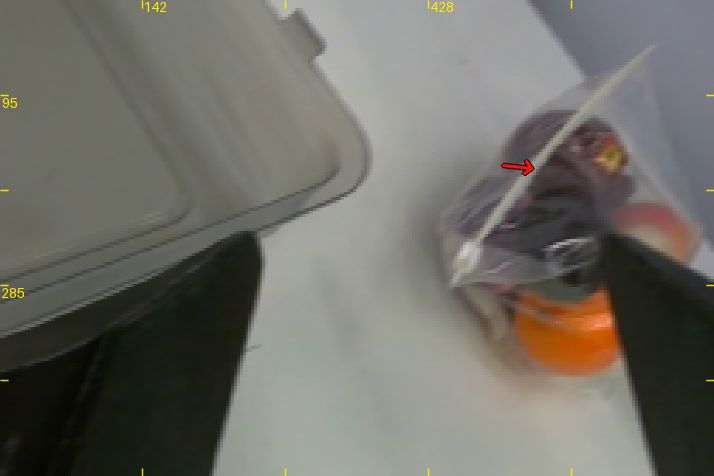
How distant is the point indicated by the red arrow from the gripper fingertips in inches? 8.1 inches
